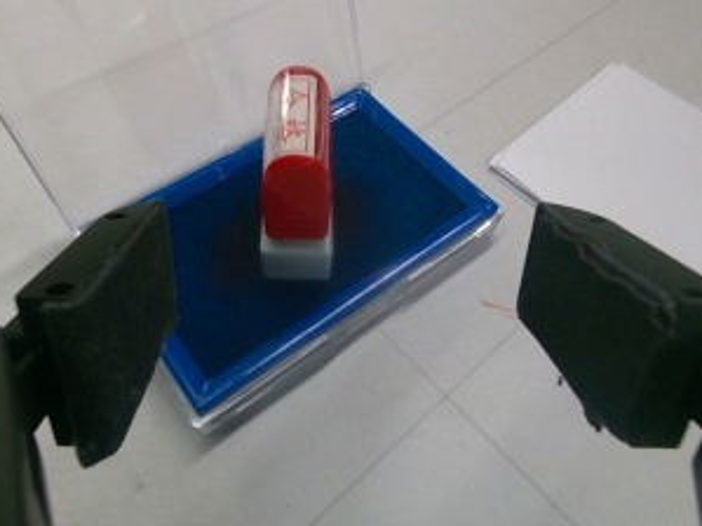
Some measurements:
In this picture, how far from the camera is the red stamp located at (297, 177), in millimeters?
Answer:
The depth is 140 millimeters.
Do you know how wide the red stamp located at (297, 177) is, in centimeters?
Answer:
Approximately 1.9 centimeters.
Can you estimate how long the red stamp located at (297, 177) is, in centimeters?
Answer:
It measures roughly 6.7 centimeters.
